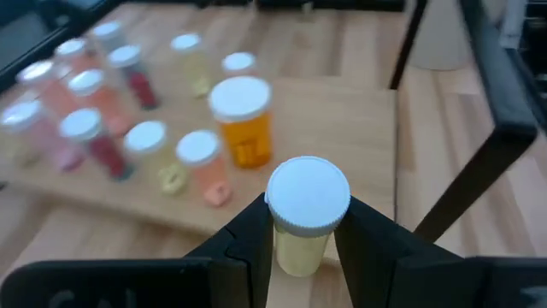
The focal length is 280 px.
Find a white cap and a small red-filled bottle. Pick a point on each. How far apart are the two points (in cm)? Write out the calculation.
White cap: pixel (308, 195), depth ≈ 8.2 cm
Small red-filled bottle: pixel (80, 127), depth ≈ 19.7 cm
Difference in the image plane ≈ 15.3 cm
Depth difference = 19.7 - 8.2 = 11.5 cm
Straight-line distance = sqrt(difference in the image plane^2 + depth difference^2) = sqrt(15.3^2 + 11.5^2) = 19.1 cm
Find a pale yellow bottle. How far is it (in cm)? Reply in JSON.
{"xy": [145, 141], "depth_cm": 18.4}
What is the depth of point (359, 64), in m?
0.405
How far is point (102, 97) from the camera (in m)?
0.238
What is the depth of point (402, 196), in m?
0.264
